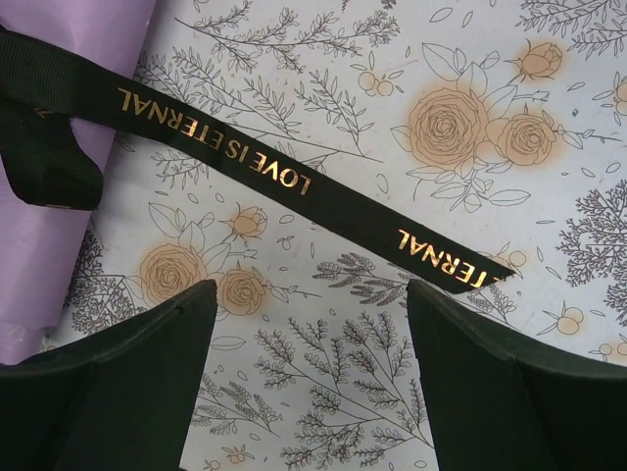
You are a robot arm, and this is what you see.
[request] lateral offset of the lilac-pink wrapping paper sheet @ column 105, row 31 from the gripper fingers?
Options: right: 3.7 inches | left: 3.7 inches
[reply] left: 3.7 inches
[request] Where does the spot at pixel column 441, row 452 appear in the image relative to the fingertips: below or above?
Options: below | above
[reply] below
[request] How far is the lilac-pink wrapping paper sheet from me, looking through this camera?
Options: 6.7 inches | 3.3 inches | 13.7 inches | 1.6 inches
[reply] 6.7 inches
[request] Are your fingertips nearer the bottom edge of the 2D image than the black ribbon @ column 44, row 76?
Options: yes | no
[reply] yes
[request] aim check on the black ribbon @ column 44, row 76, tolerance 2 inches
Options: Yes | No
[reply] No
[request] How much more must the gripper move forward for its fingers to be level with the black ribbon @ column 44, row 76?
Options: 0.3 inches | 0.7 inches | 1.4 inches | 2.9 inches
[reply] 2.9 inches
